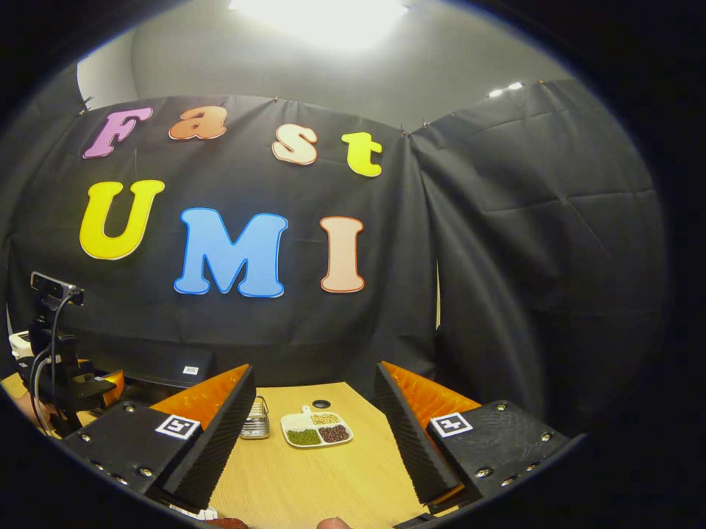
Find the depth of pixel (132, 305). Approx. 45.8 centimeters.
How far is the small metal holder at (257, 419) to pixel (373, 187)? Approx. 95.1 centimeters.
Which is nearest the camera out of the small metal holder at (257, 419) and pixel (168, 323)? The small metal holder at (257, 419).
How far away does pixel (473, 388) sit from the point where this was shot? Approx. 67.9 centimeters.
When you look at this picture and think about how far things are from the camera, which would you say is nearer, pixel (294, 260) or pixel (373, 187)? Pixel (294, 260).
